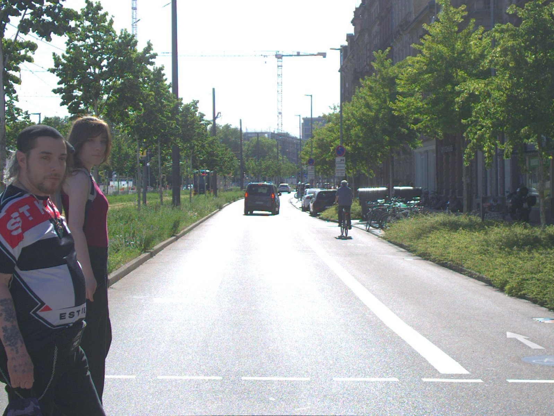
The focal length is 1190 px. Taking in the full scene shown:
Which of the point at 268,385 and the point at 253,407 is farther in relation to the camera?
the point at 268,385

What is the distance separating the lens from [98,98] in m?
26.1

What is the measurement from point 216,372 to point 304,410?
5.60 ft

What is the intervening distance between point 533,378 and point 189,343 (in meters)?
3.49

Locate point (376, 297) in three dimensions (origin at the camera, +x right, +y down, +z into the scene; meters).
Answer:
(1.45, 1.30, 17.27)

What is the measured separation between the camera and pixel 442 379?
32.1 ft

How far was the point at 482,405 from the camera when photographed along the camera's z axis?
8.62 m

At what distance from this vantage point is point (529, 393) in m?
9.10

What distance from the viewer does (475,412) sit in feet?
27.3

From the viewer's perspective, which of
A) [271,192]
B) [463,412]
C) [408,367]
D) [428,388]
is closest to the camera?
[463,412]

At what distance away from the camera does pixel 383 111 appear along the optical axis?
2197 inches

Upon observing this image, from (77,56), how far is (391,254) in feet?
28.8

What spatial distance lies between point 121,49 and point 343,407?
18.4 meters

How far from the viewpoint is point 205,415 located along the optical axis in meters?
7.93

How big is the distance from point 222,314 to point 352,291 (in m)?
4.14

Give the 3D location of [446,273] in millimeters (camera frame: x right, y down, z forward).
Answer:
(3275, 1253, 22926)

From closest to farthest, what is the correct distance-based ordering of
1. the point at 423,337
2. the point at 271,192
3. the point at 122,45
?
the point at 423,337 → the point at 122,45 → the point at 271,192

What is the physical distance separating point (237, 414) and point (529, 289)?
415 inches

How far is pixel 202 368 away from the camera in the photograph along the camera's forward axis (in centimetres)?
1024

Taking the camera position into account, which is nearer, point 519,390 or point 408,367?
point 519,390

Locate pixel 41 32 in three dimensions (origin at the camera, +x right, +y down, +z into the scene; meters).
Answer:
(-3.21, -2.37, 16.11)

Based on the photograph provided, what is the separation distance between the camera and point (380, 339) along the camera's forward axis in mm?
12303

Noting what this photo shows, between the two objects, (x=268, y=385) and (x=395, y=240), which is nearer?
(x=268, y=385)
